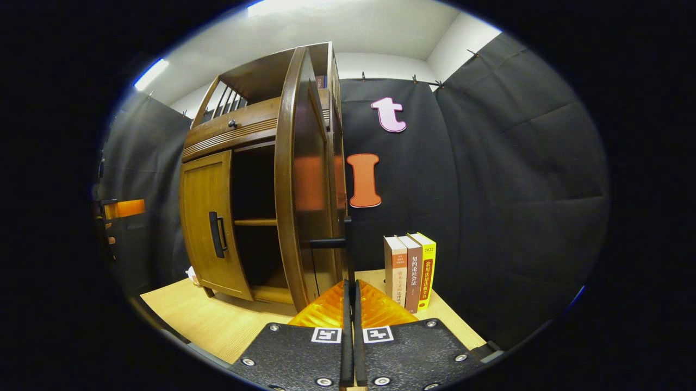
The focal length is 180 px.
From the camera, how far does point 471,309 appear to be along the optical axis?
597mm

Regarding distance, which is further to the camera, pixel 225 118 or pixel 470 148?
pixel 470 148

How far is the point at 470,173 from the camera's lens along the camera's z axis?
77.9cm

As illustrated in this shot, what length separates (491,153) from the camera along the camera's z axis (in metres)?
0.607

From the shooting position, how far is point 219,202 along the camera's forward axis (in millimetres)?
391

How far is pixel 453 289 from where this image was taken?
2.614 ft

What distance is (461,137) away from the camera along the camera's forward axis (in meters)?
0.810

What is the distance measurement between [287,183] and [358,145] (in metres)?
0.835

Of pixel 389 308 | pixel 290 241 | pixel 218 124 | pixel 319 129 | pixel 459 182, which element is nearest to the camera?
pixel 389 308

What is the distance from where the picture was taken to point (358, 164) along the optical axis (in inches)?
34.89

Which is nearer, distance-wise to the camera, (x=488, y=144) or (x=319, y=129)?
(x=319, y=129)

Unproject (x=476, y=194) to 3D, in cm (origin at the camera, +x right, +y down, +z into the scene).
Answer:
(67.0, -3.3, 74.0)

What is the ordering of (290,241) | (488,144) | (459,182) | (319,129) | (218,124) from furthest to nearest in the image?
(459,182) > (488,144) > (218,124) > (319,129) > (290,241)

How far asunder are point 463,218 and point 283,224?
3.257 feet

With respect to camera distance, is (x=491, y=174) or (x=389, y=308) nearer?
(x=389, y=308)

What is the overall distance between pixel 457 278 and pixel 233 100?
174.0 cm

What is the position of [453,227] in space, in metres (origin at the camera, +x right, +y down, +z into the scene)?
(0.588, 0.181, 0.845)

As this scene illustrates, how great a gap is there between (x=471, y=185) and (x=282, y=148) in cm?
96.3

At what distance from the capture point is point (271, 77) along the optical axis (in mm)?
603

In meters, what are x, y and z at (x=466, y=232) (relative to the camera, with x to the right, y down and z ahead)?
(0.654, 0.210, 0.796)

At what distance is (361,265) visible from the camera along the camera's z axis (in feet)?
2.912

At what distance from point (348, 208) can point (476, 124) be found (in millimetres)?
894

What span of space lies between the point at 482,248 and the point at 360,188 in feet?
2.453
